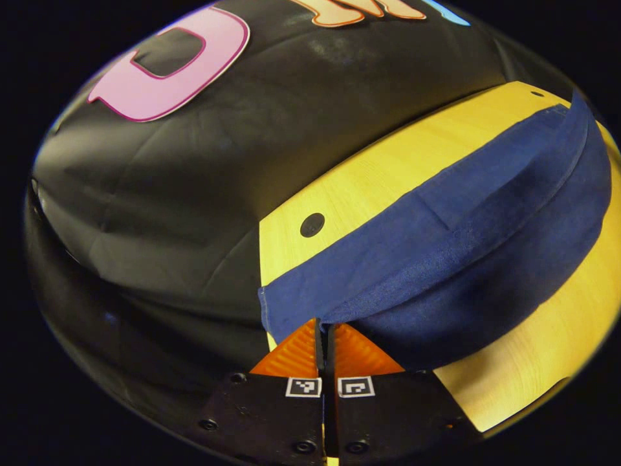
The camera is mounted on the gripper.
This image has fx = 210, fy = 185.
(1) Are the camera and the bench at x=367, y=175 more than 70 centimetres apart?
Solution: no
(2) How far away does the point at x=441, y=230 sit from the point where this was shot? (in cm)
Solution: about 21.3 centimetres
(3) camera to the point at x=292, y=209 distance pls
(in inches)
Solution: about 18.0 inches
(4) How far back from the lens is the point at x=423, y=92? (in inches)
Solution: about 11.9 inches
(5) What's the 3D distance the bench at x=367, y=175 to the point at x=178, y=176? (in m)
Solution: about 0.375 metres
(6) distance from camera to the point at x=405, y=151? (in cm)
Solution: about 35.2 centimetres
